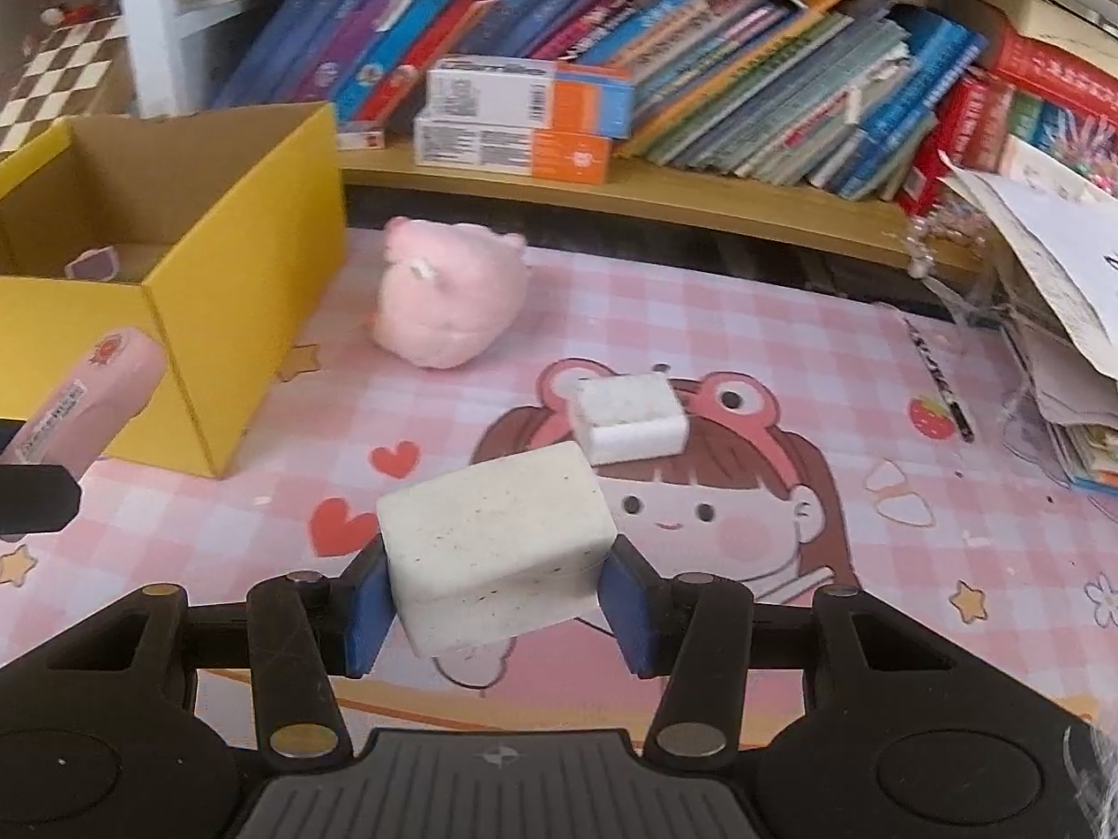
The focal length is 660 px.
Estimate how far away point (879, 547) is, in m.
0.29
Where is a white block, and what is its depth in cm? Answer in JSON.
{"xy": [496, 551], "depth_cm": 12.7}
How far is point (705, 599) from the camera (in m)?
0.09
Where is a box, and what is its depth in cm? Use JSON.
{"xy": [471, 88], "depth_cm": 43.3}
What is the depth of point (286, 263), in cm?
35.6
